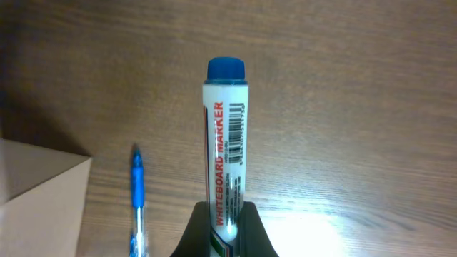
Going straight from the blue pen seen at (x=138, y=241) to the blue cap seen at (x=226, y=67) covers 23 centimetres.
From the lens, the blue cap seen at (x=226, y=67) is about 8 centimetres away.
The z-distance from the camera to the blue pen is 24 centimetres.
